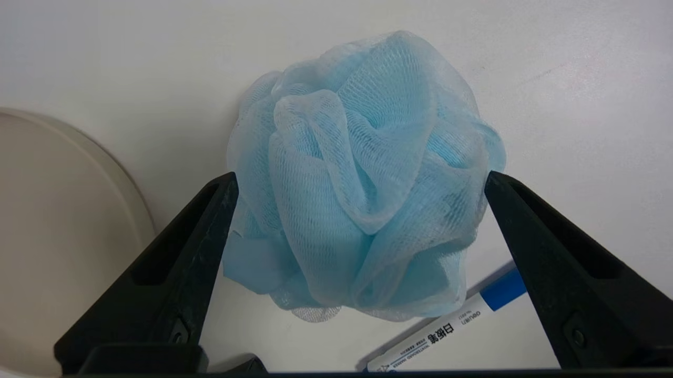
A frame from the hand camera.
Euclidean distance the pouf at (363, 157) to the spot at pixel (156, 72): 19.7 cm.
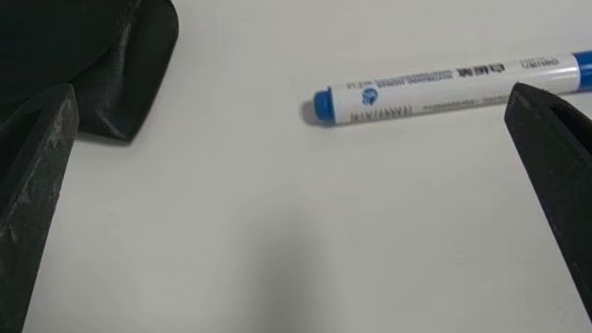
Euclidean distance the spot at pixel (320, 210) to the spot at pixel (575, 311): 9.6 cm.
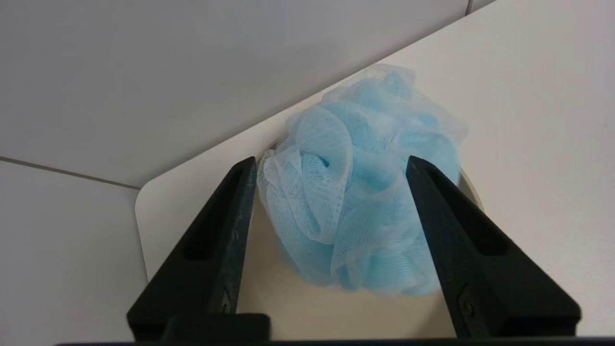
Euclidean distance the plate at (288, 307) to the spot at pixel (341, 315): 4.7 cm.
